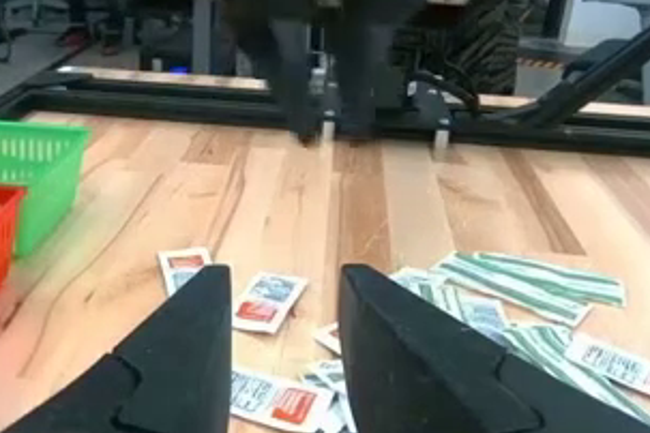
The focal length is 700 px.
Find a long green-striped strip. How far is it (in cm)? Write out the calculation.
Pixel: (481, 279)
Edges: (440, 264), (583, 318)
Span in the image = √((583 − 440)² + (318 − 264)²) = 153 px
Real span ≈ 8.7 cm
Depth = focal length × real span ÷ span in the image = 700 × 8.7 ÷ 153 = 39.8 cm
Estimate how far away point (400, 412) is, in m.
0.08
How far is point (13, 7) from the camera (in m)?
4.46
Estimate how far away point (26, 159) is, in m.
0.52
